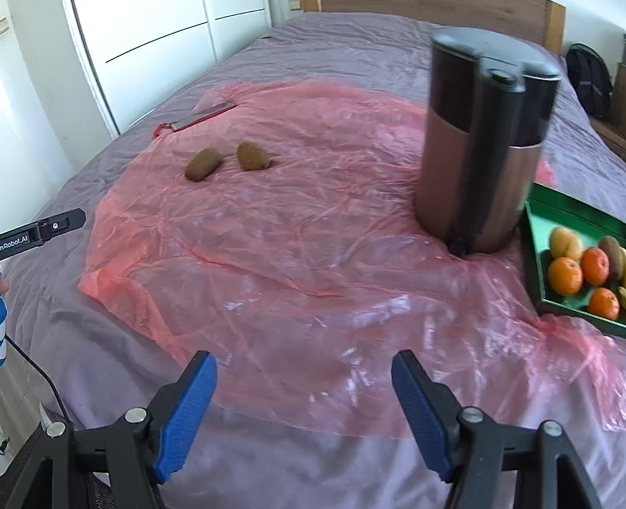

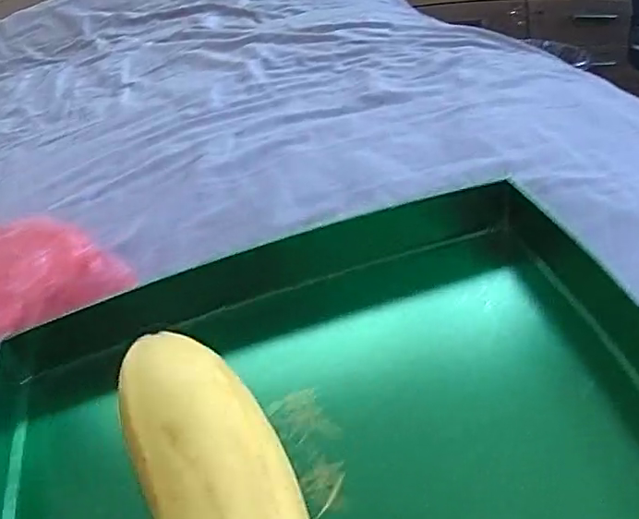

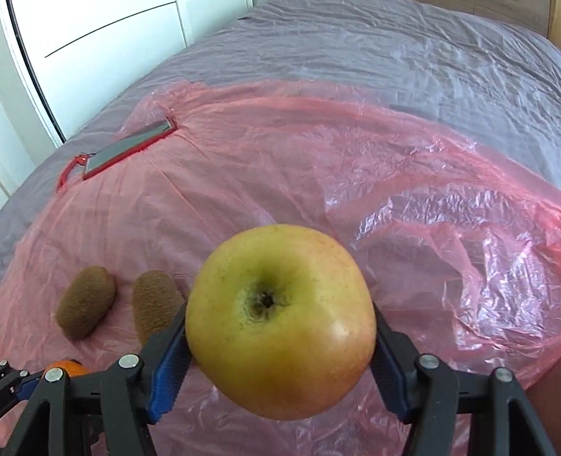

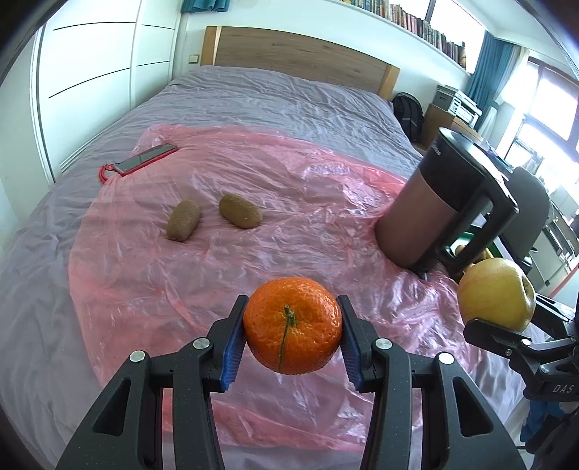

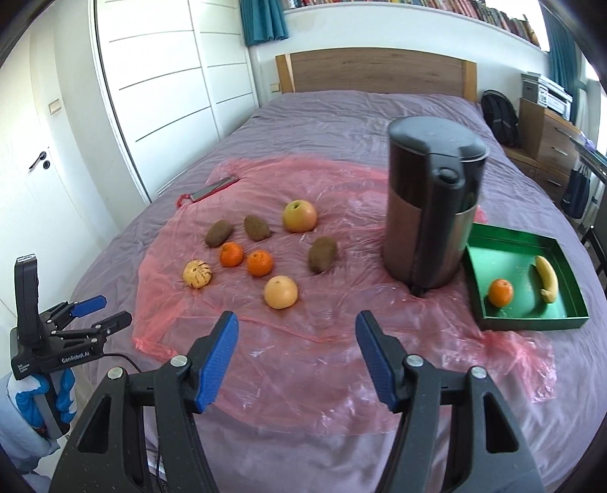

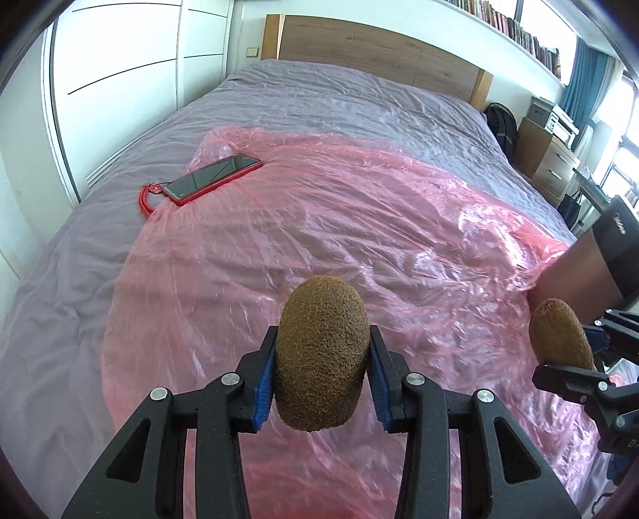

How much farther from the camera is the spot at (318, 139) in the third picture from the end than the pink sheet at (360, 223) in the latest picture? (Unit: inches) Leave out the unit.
13.9
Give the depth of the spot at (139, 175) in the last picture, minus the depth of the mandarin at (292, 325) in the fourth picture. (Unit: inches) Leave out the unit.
9.0
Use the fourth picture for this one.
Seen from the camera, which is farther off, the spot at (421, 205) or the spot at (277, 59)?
spot at (277, 59)
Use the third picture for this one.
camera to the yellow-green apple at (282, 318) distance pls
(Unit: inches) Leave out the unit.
2.8
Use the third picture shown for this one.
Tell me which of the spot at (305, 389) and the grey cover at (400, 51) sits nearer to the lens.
spot at (305, 389)
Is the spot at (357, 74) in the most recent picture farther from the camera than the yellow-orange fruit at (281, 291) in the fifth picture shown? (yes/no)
Yes.
